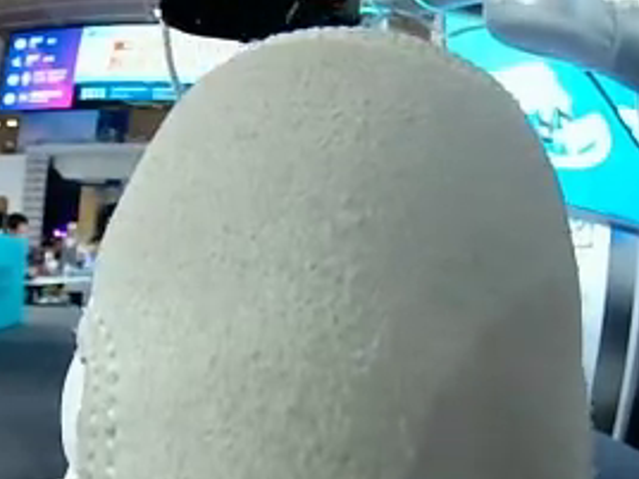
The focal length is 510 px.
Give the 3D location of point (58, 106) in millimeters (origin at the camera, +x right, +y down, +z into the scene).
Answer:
(-3202, -1882, 5706)

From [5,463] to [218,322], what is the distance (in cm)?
23.3

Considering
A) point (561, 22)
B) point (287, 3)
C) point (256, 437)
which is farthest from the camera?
point (561, 22)

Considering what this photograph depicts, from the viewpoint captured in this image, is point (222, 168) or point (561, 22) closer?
point (222, 168)

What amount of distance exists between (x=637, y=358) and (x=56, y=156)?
5.767m

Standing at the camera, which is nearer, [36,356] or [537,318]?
[537,318]

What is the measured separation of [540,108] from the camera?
1622 millimetres

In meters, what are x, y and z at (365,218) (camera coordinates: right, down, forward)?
(0.004, -0.002, 0.049)

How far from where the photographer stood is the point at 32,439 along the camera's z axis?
235mm

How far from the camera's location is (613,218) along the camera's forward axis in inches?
62.38

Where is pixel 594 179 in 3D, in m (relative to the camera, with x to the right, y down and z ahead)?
(0.959, -0.262, 1.590)

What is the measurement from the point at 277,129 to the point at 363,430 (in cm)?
3.1

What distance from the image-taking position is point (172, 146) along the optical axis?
54mm

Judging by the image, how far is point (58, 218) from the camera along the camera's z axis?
4755mm

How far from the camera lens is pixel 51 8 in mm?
5628

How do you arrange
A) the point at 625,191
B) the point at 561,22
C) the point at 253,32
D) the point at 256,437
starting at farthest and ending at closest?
the point at 625,191, the point at 561,22, the point at 253,32, the point at 256,437

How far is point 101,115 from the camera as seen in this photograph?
593.1 cm

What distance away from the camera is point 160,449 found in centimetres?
4.2

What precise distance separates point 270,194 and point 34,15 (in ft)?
24.143

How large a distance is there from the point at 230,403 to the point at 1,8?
743.1cm

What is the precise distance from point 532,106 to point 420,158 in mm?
1799

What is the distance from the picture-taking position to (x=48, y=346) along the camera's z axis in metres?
0.514

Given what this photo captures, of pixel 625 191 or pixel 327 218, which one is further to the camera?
pixel 625 191
